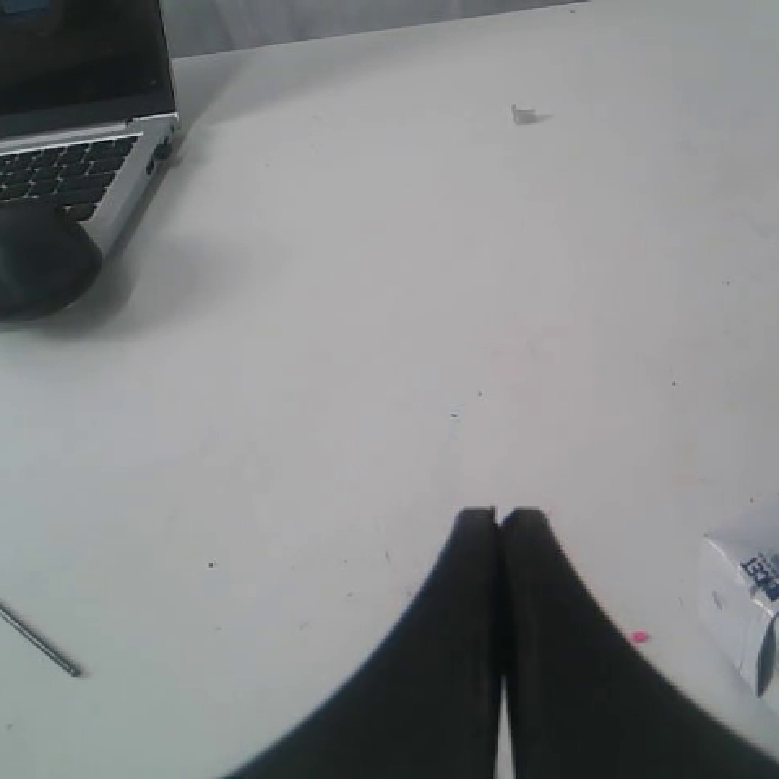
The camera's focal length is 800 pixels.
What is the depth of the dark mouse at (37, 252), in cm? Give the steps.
Physical size ≈ 6.1 cm
Edges: (37, 202), (37, 317)
Size in pixels = 317 − 202 = 115 px
Depth = focal length × physical size / size in pixels = 800 × 6.1 / 115 = 42.4 cm
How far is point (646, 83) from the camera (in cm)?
54.3
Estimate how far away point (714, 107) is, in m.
0.500
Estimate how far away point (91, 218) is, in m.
0.456
